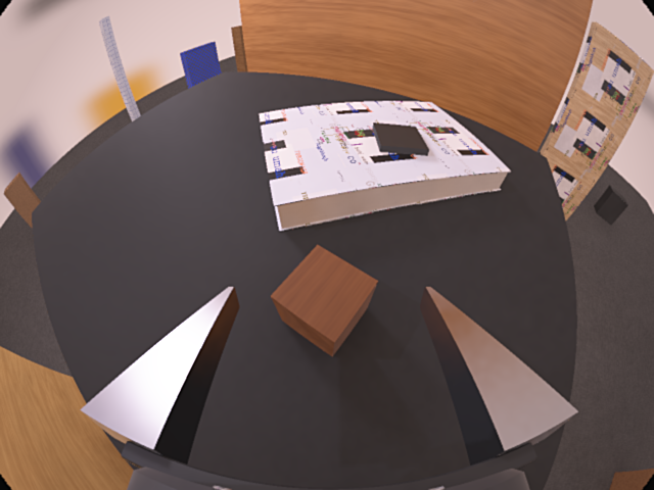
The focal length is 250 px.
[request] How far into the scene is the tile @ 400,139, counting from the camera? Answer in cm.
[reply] 21.3cm
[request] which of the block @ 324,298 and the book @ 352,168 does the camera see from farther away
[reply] The book
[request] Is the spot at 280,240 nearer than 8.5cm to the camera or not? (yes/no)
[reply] No
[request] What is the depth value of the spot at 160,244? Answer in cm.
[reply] 18.5cm
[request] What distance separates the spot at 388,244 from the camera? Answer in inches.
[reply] 7.3in
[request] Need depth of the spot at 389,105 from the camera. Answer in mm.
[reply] 280mm
